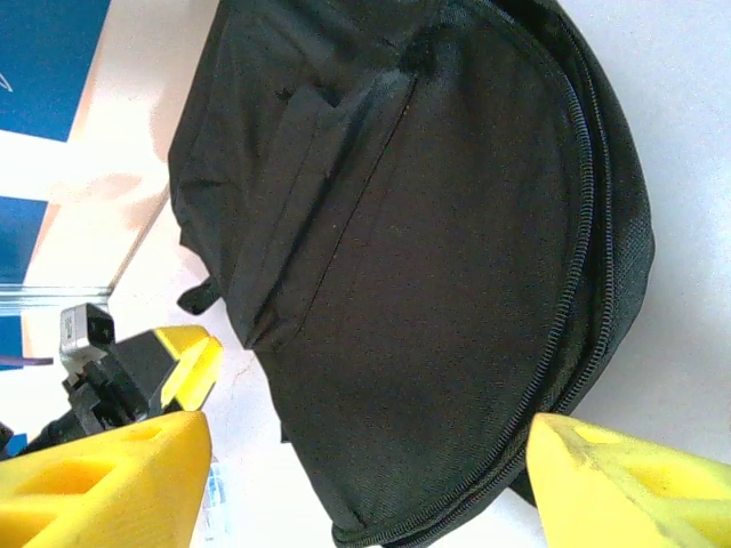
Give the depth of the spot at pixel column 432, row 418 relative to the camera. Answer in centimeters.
21.8 centimeters
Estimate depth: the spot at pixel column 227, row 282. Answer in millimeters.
356 millimeters
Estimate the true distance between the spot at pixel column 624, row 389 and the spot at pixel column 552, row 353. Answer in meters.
0.074 meters
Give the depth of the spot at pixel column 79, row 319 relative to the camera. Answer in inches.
14.5 inches
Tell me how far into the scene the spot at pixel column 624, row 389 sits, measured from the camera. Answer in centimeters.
21.6 centimeters
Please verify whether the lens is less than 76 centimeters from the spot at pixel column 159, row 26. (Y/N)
Y
